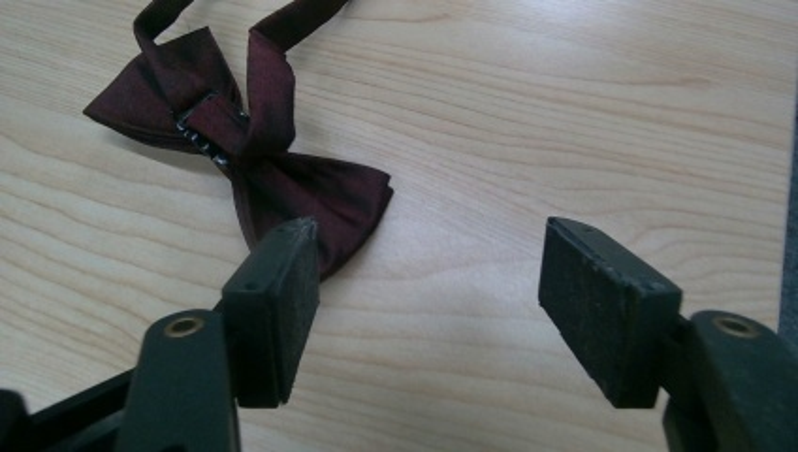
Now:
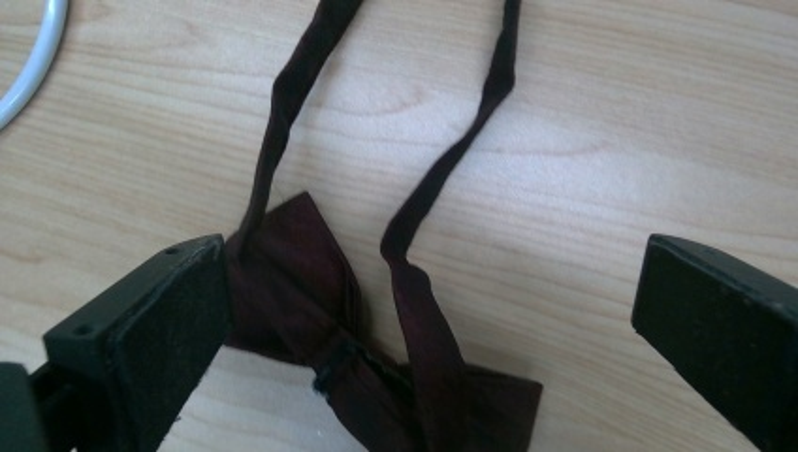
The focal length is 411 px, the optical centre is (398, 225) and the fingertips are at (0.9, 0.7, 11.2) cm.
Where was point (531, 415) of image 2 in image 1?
[379, 204]
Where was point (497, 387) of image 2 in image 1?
[349, 176]
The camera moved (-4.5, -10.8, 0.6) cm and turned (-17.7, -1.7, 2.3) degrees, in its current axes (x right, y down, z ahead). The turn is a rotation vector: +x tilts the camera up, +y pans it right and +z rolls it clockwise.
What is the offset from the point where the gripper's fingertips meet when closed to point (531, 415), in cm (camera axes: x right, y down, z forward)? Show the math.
Same point in image 1: (379, 204)
Lens distortion: small
With the camera's turn undone = (379, 204) rotated by (17.7, 1.7, -2.3) degrees = (387, 71)
Shift in y = 71 - 415 = -344 px
Pixels from centre = 71 - 225 = -154 px
Depth = (focal length * move down - pixels from centre * move ahead) / shift = (411 * (-10.8) - (-154) * 0.6) / (-344) = (-4438.8 - (-92.4)) / (-344) = -4346.4 / (-344) = 12.6 cm
Right of the camera = (x - centre x) * depth / focal length = (531 - 398) * 12.6 / 411 = 4.1 cm
Down from the camera = (y - centre y) * depth / focal length = (415 - 225) * 12.6 / 411 = 5.8 cm
From the fingertips = (right, down, depth) - fingertips = (4.1, 5.8, 12.6) - (0.9, 0.7, 11.2) = (3.2, 5.1, 1.4) cm
If I closed now, would that point be between the fingertips? no
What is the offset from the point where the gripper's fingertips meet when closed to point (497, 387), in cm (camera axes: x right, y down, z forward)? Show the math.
Same point in image 1: (349, 176)
Lens distortion: small
With the camera's turn undone = (349, 176) rotated by (17.7, 1.7, -2.3) degrees = (353, 40)
Shift in y = 40 - 387 = -347 px
Pixels from centre = 40 - 225 = -185 px
Depth = (focal length * move down - pixels from centre * move ahead) / shift = (411 * (-10.8) - (-185) * 0.6) / (-347) = (-4438.8 - (-111)) / (-347) = -4327.8 / (-347) = 12.5 cm
Right of the camera = (x - centre x) * depth / focal length = (497 - 398) * 12.5 / 411 = 3.0 cm
Down from the camera = (y - centre y) * depth / focal length = (387 - 225) * 12.5 / 411 = 4.9 cm
From the fingertips = (right, down, depth) - fingertips = (3.0, 4.9, 12.5) - (0.9, 0.7, 11.2) = (2.1, 4.2, 1.3) cm
If I closed now, would that point be between the fingertips? no
